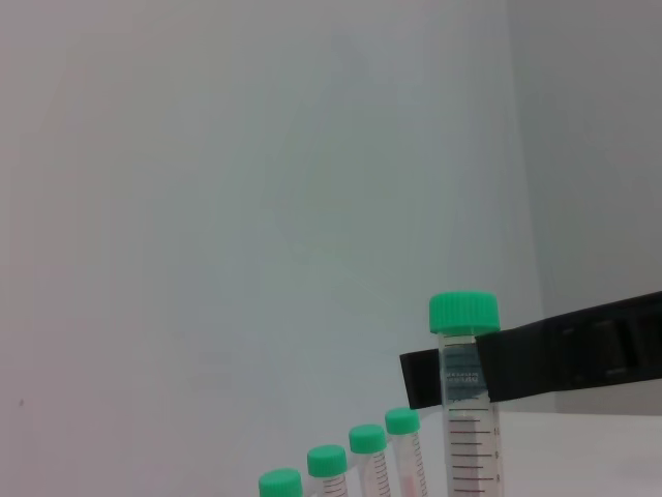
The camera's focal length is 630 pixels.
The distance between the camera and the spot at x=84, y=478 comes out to 421 mm.
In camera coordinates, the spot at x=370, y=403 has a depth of 680 mm.
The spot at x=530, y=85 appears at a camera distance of 1017 mm.
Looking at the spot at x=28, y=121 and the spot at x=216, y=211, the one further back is the spot at x=216, y=211.
